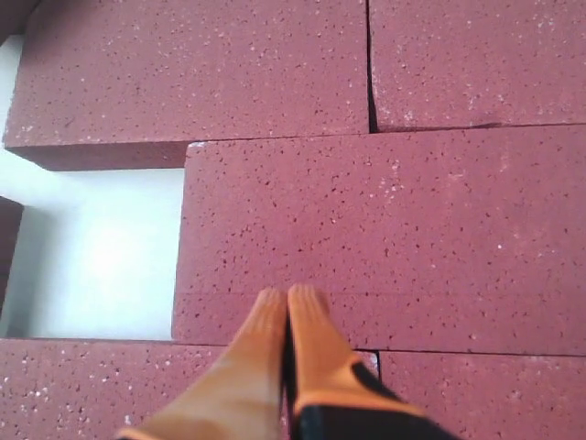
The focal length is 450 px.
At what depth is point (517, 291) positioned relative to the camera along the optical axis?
22.9 centimetres

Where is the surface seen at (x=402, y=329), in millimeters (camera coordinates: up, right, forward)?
(-65, 57, 231)

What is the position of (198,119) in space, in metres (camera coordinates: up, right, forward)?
(0.051, -0.058, 0.282)

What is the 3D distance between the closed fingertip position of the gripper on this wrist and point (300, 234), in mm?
132

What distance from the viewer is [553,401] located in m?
0.213

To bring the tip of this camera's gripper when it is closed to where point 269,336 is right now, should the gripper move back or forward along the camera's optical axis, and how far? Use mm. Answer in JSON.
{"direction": "back", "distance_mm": 31}

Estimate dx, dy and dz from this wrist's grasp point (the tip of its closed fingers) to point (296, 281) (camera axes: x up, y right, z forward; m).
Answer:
(-0.012, 0.003, 0.125)

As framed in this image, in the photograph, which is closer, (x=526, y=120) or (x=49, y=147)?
(x=526, y=120)

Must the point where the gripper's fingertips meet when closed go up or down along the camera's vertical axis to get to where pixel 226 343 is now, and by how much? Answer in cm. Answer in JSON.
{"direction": "down", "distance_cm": 4.4}

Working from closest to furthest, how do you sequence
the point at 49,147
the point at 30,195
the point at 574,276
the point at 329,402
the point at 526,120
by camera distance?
the point at 329,402, the point at 574,276, the point at 526,120, the point at 49,147, the point at 30,195

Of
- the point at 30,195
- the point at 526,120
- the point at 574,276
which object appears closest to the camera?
the point at 574,276

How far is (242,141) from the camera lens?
0.273m

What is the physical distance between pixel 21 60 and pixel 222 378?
1.059 ft

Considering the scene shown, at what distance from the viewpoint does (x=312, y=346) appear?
0.284 feet

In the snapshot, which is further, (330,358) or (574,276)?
(574,276)

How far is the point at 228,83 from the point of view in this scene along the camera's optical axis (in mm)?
286

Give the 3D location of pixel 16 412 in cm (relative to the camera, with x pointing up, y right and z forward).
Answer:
(-11.5, -15.0, 24.8)

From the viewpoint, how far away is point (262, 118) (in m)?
0.276

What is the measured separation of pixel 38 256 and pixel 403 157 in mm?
261

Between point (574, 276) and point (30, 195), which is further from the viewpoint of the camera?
point (30, 195)

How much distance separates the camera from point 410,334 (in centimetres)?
23.0

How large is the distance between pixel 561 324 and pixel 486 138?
102 mm

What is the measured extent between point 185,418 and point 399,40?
0.263 m

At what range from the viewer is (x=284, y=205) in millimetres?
257

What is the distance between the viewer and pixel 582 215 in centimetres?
23.4

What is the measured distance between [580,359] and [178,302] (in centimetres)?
20.4

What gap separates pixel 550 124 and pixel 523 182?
3.8cm
